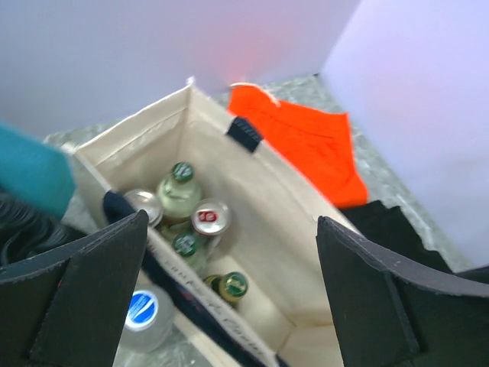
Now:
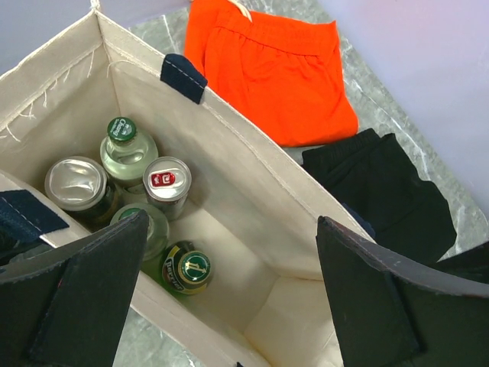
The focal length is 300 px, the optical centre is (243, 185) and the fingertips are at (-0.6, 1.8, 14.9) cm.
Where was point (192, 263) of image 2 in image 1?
[234, 280]
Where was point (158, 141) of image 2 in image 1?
[203, 188]
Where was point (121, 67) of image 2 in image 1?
[195, 125]
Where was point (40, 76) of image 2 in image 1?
[145, 122]
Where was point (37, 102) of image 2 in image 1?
[137, 139]
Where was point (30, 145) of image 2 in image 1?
[119, 172]
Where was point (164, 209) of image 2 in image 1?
[202, 245]
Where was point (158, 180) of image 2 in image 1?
[203, 217]
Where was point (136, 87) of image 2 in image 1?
[200, 141]
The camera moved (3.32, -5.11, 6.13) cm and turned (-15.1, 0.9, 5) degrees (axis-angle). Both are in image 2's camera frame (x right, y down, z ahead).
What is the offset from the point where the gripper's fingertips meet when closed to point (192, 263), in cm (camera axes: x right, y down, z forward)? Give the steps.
Same point in image 1: (234, 280)
Lens distortion: small
With the camera's turn undone = (234, 280) rotated by (15.1, -0.9, -5) degrees = (234, 199)
Disparity in y = 199 - 263 = -64 px
Pixels from centre = 199 - 185 = 14 px
Depth = (focal length * move down - pixels from centre * move ahead) / disparity = (300 * (-5.11) - 14 * 6.13) / (-64) = (-1533 - 85.82) / (-64) = -1618.82 / (-64) = 25.3 cm
Right of the camera = (x - centre x) * depth / focal length = (192 - 243) * 25.3 / 300 = -4.3 cm
Down from the camera = (y - centre y) * depth / focal length = (263 - 185) * 25.3 / 300 = 6.6 cm
Offset = (right, down, depth) - fingertips = (-4.3, 6.6, 25.3) - (-0.6, 1.8, 14.9) = (-3.7, 4.8, 10.4) cm
Between the fingers? no
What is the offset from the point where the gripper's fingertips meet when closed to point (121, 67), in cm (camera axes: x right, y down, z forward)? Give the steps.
Same point in image 1: (195, 125)
Lens distortion: small
With the camera's turn undone = (195, 125) rotated by (15.1, -0.9, -5) degrees = (176, 41)
Disparity in x = 176 - 121 = 55 px
Pixels from centre = 176 - 243 = -67 px
Depth = (focal length * move right - pixels from centre * move ahead) / disparity = (300 * 3.32 - (-67) * 6.13) / 55 = (996 - (-410.71)) / 55 = 1406.71 / 55 = 25.6 cm
Right of the camera = (x - centre x) * depth / focal length = (121 - 243) * 25.6 / 300 = -10.4 cm
Down from the camera = (y - centre y) * depth / focal length = (67 - 185) * 25.6 / 300 = -10.1 cm
Offset = (right, down, depth) - fingertips = (-10.4, -10.1, 25.6) - (-0.6, 1.8, 14.9) = (-9.8, -11.9, 10.7) cm
Between the fingers? no
